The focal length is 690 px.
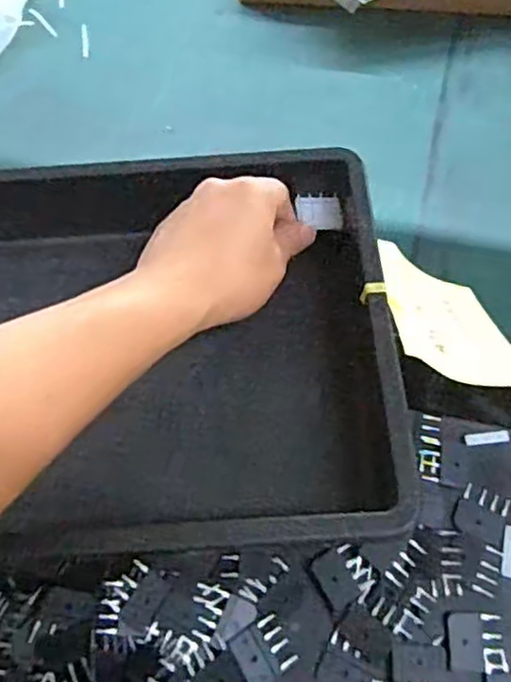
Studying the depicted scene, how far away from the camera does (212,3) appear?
2.488 feet

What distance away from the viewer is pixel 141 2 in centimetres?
76.3

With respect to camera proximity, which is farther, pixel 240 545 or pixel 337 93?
pixel 337 93

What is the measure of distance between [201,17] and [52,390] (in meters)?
0.595

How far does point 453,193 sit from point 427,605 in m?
0.337

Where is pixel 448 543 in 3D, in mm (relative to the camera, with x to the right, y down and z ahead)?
(120, 123, 435)

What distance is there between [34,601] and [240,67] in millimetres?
543

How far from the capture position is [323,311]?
0.434 metres

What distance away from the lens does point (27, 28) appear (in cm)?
73.2

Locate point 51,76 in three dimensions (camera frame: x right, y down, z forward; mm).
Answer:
(-215, -279, 704)

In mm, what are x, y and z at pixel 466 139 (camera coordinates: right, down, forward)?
(200, -192, 623)

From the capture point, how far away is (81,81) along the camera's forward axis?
70.3 centimetres

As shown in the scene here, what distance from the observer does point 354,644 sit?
16.34 inches

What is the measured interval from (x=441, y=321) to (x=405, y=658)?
0.192m

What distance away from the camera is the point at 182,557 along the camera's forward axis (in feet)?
1.408

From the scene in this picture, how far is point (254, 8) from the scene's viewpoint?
29.50 inches

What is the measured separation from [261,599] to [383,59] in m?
0.535

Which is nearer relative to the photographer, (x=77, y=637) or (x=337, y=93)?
(x=77, y=637)

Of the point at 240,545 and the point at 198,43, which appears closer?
the point at 240,545

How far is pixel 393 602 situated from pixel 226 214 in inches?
9.69

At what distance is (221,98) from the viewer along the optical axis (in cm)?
69.4
